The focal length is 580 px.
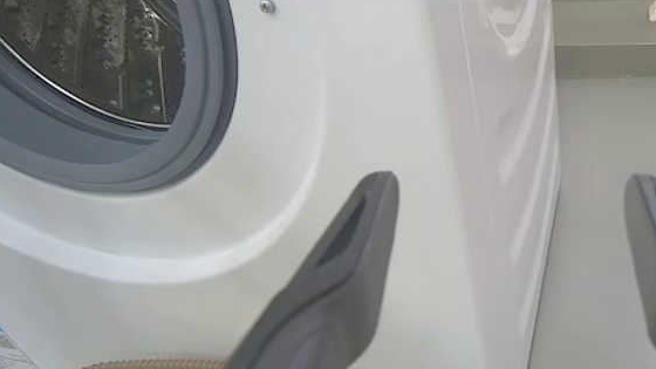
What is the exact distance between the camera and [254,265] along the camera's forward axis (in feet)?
1.51

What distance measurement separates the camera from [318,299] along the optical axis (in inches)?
3.28

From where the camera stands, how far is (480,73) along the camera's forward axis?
0.37 m

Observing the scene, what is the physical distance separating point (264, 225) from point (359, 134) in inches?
5.46

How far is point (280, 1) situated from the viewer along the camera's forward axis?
1.099ft

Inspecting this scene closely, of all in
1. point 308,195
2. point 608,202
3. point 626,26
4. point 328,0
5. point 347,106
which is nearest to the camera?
point 328,0

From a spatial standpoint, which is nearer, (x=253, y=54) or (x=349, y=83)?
(x=349, y=83)

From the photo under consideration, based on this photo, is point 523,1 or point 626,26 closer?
point 523,1

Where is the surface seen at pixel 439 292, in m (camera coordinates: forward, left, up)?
(0.401, -0.076, -0.075)

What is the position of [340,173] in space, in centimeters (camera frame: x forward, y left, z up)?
(36.9, -0.7, 0.7)

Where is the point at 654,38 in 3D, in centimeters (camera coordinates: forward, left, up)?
(96.2, -60.2, 27.7)

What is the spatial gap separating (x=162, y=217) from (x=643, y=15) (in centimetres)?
100.9

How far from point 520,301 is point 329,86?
1.037ft

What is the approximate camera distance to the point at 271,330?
3.17 inches

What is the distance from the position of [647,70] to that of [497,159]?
757 millimetres

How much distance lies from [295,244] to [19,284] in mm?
319

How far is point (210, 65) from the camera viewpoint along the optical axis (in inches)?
15.06

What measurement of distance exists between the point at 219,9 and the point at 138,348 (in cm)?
37.7

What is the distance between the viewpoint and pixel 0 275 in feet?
2.04

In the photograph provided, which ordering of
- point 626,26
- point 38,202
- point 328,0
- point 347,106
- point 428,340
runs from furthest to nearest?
1. point 626,26
2. point 38,202
3. point 428,340
4. point 347,106
5. point 328,0

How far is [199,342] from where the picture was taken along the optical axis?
565 millimetres

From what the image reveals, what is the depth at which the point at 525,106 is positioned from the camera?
51.8 cm

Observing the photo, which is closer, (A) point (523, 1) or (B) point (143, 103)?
(A) point (523, 1)
